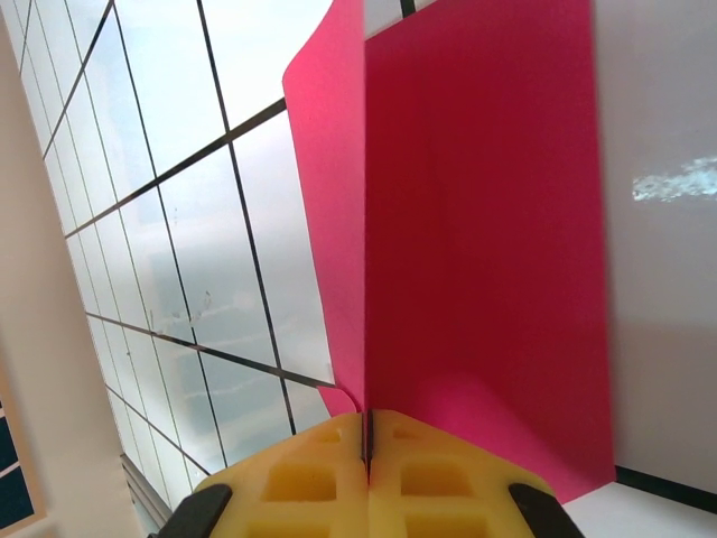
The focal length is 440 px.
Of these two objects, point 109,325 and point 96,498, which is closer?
point 109,325

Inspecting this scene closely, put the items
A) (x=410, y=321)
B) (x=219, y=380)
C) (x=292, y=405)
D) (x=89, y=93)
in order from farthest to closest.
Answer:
1. (x=89, y=93)
2. (x=219, y=380)
3. (x=292, y=405)
4. (x=410, y=321)

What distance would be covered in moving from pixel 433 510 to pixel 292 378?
0.433ft

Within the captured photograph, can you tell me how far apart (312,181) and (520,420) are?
0.091 meters

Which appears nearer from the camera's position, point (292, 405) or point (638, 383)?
point (638, 383)

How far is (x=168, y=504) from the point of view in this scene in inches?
17.85

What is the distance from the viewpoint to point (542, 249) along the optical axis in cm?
8.8

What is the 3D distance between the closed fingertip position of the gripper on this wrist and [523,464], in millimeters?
39

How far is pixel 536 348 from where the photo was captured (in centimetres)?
9.4

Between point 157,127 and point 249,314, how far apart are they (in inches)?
4.58

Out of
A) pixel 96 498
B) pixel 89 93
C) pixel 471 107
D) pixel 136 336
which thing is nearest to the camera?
pixel 471 107

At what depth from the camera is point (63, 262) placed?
58.2 cm

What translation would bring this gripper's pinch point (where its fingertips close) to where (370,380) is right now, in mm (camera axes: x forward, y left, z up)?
(45, -2, 1)

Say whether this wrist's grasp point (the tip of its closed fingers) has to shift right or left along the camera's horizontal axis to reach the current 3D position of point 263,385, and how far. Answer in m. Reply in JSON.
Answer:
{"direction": "left", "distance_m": 0.046}

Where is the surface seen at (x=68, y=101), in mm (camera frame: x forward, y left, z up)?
(376, 248, 148)

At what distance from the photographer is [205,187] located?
0.205 meters

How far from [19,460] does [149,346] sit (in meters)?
0.375

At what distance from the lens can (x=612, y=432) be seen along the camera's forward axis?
0.087m

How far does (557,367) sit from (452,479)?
0.036m

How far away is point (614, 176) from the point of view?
0.252ft

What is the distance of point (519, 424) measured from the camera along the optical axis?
0.331 ft

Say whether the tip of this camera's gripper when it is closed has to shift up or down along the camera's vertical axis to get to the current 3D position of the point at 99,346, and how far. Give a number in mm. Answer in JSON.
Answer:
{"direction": "down", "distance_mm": 58}

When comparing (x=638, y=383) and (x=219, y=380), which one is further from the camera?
(x=219, y=380)

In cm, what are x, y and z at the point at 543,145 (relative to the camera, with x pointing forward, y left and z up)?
(8.3, -3.5, 2.4)

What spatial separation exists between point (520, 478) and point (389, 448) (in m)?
0.021

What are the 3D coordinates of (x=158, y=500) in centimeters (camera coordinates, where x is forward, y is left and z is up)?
(48.6, 22.2, -25.1)

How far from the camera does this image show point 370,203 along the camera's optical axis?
0.121m
